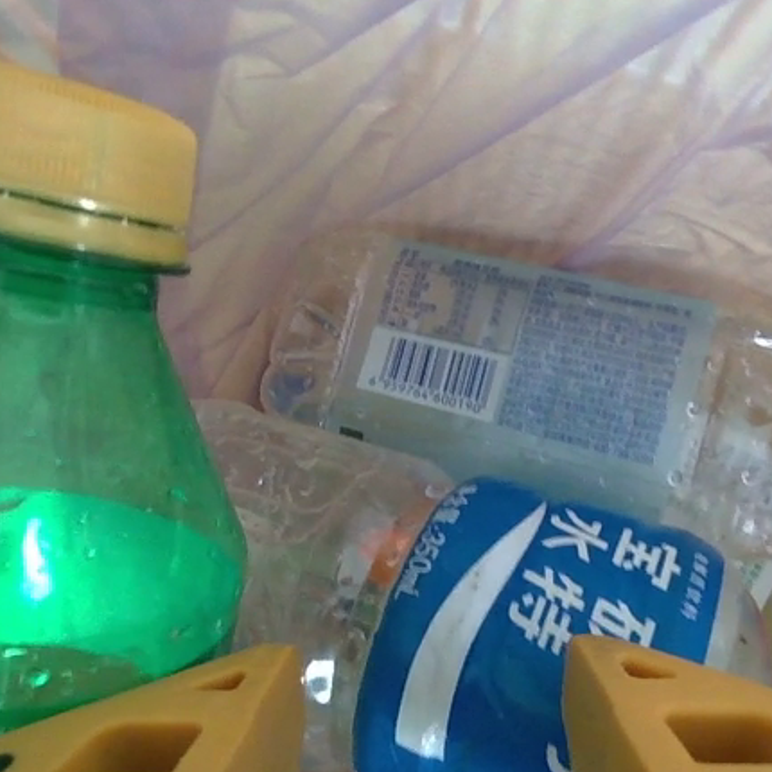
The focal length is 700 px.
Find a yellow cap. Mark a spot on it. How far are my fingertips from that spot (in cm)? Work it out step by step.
Where the fingertips would meet: at (427, 669), depth ≈ 9.4 cm
Yellow cap: at (49, 158), depth ≈ 6.9 cm
Forward = object depth − fingertip depth = 6.9 − 9.4 = -2.5 cm
Right of the fingertips ≈ -3.8 cm
Down from the fingertips ≈ -6.0 cm
Straight-line distance = √(forward² + right² + down²) = √((-2.5)² + (-3.8)² + (-6.0)²) = 7.5 cm
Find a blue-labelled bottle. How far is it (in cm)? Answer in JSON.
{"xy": [519, 654], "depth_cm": 10.0}
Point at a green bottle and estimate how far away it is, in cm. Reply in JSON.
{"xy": [36, 528], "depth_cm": 7.3}
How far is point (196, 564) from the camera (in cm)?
8.6
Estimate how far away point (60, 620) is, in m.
0.074
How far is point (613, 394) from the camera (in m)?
0.144
